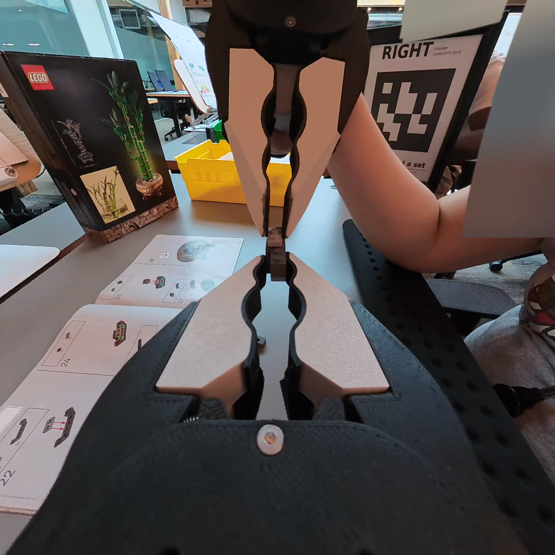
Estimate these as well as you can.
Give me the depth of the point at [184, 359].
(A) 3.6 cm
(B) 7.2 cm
B
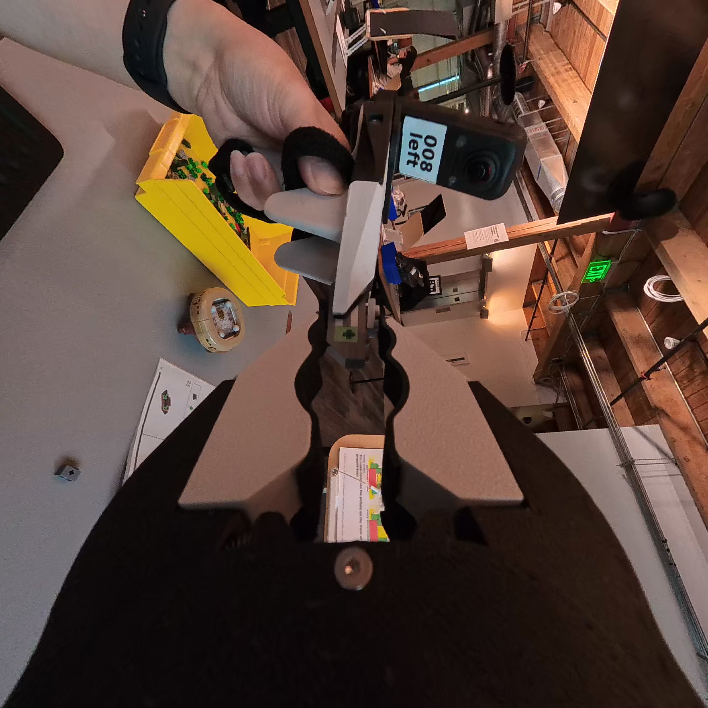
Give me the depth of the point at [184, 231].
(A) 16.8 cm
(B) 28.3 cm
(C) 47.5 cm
C
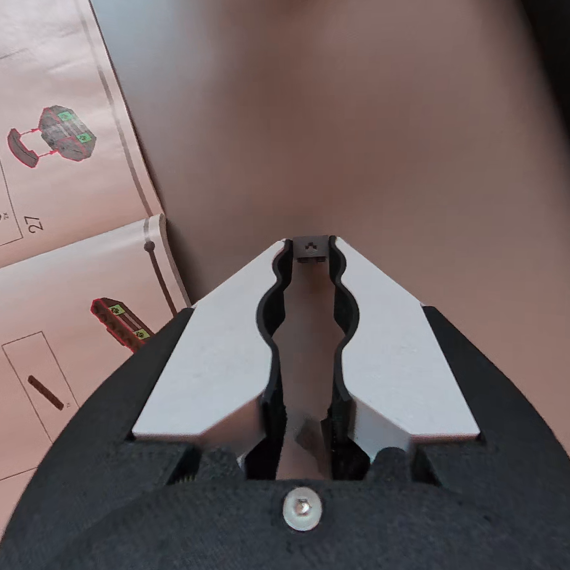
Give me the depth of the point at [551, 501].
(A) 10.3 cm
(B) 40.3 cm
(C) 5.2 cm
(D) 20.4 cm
C
